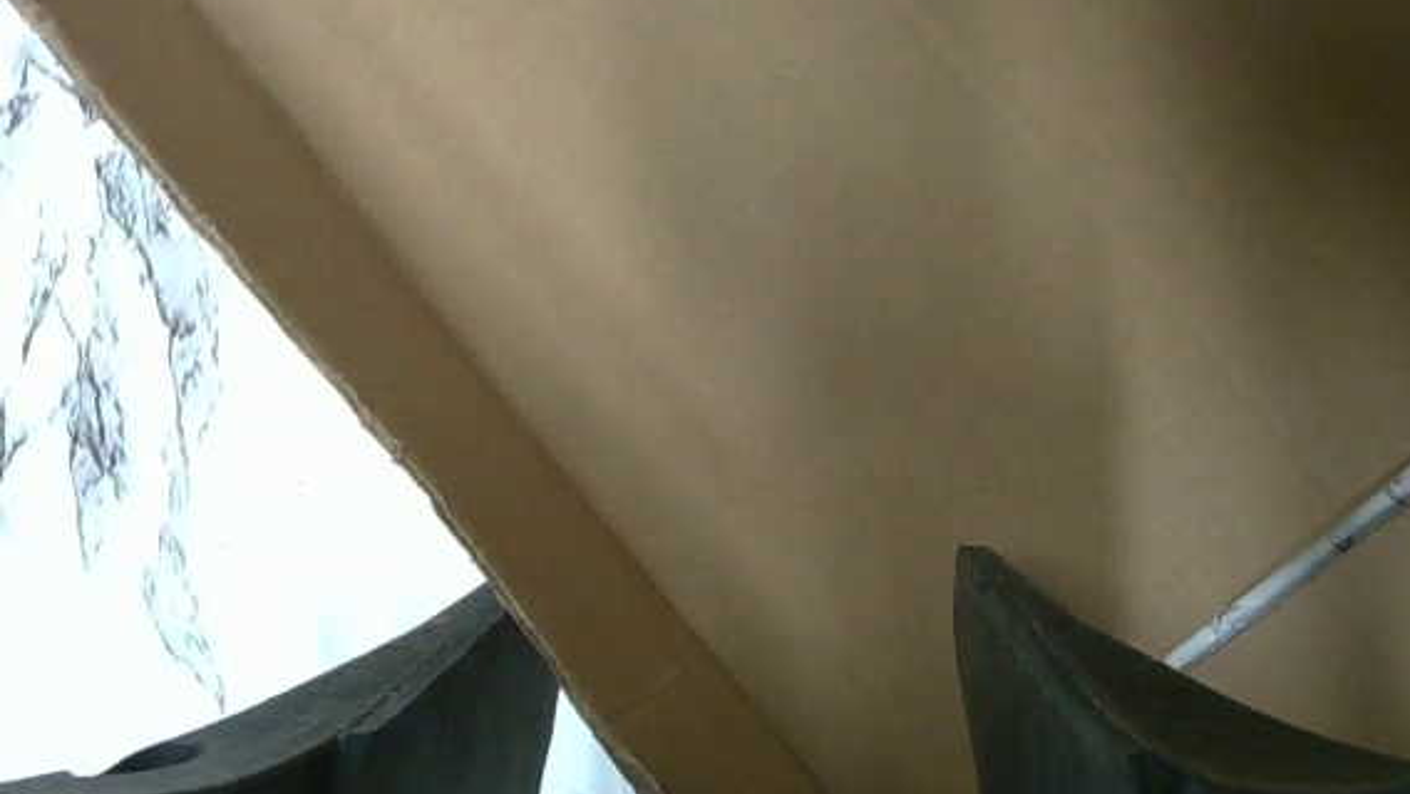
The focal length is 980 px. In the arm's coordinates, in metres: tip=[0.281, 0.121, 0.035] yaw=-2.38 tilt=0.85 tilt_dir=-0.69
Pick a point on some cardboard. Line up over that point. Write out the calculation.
Cardboard: pixel (780, 219)
Spot straight below the gripper: (777, 559)
Offset right in the image: about 0.002 m
Offset up in the image: about 0.055 m
Image right, in the arm's axes = (cos(yaw), sin(yaw)) = (cos(-2.38), sin(-2.38)) = (-0.724, -0.690)
Image up, in the arm's axes = (-sin(yaw), cos(yaw)) = (0.690, -0.724)
Move = offset right * image right + offset up * image up = 0.002 * (-0.724, -0.690) + 0.055 * (0.690, -0.724) = (0.037, -0.041) m
Target = tip + move = (0.281, 0.121) + (0.037, -0.041) = (0.318, 0.080) m
Length of the move = sqrt(0.037^2 + (-0.041)^2) = 0.055 m
Already lined up (within 0.02 m)? 0.055 >= 0.02, so no
